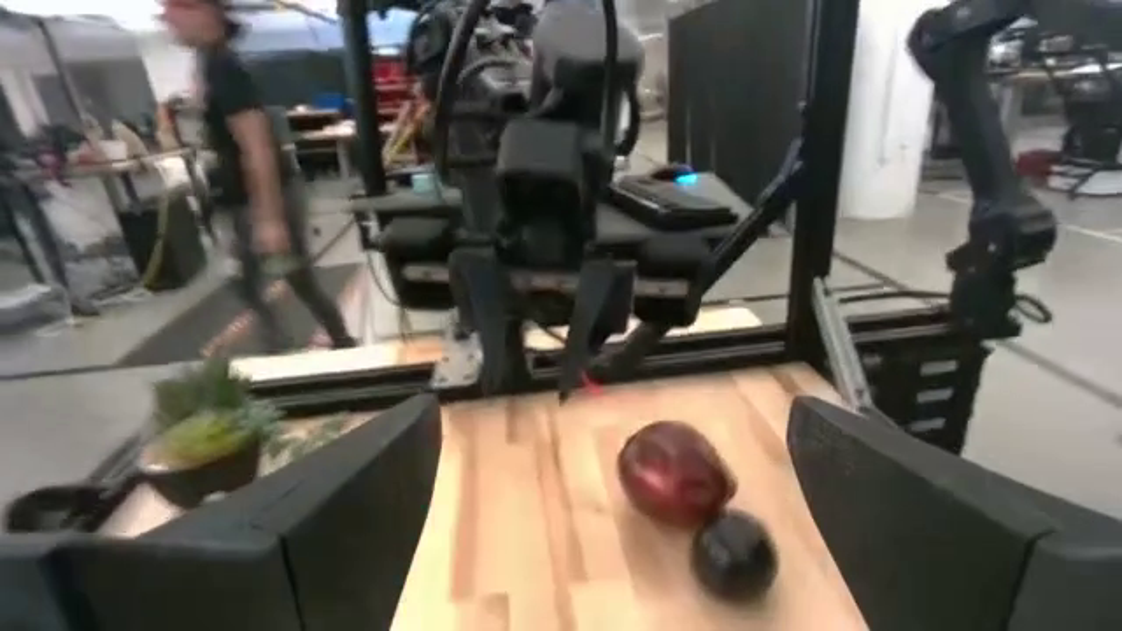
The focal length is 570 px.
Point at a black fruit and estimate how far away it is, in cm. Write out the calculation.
Position in the image: (733, 560)
Opposite edges: (700, 583), (766, 536)
Size in pixels = √((766 − 700)² + (583 − 536)²) = 81 px
Physical size ≈ 5.4 cm
Distance = focal length × physical size / size in pixels = 570 × 5.4 / 81 = 38.0 cm
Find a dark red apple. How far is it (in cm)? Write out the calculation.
Position in the image: (675, 475)
Opposite edges: (634, 504), (712, 447)
Size in pixels = √((712 − 634)² + (504 − 447)²) = 97 px
Physical size ≈ 7.4 cm
Distance = focal length × physical size / size in pixels = 570 × 7.4 / 97 = 43.5 cm
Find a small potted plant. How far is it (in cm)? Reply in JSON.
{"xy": [200, 456], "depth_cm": 47.7}
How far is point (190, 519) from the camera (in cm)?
6.1
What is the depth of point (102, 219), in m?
3.588
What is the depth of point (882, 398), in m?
0.705
